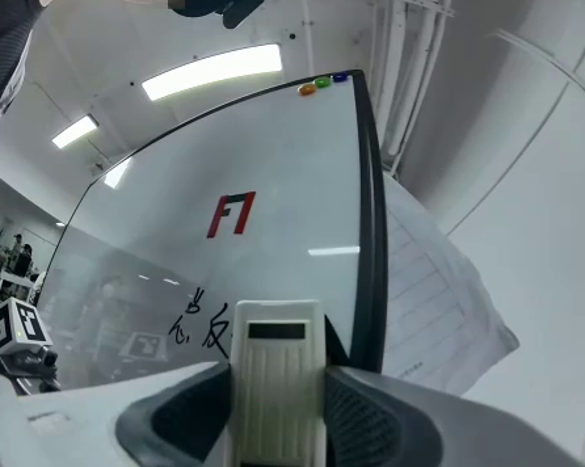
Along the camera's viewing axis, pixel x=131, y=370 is 15 centimetres out.
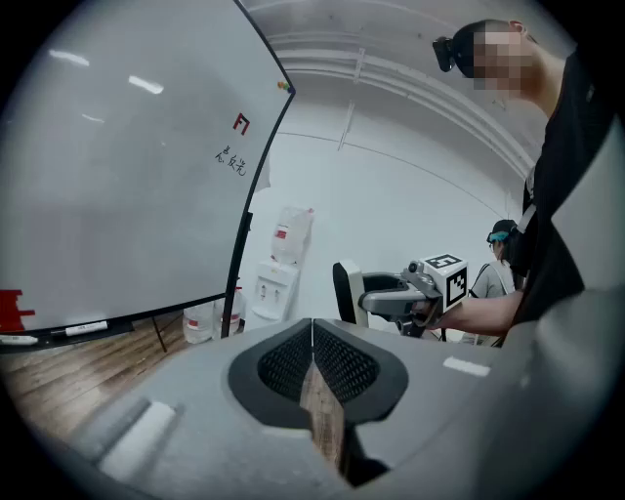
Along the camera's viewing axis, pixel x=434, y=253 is 120 centimetres out.
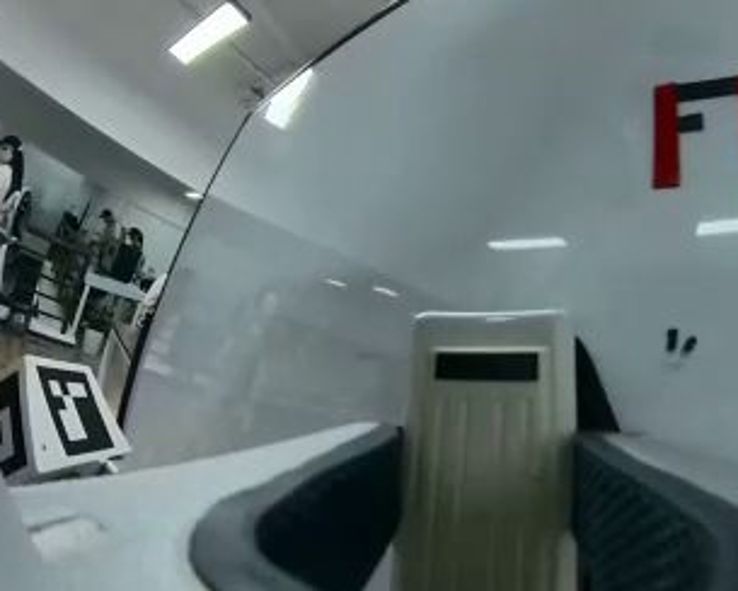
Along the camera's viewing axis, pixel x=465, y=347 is 10 centimetres out.
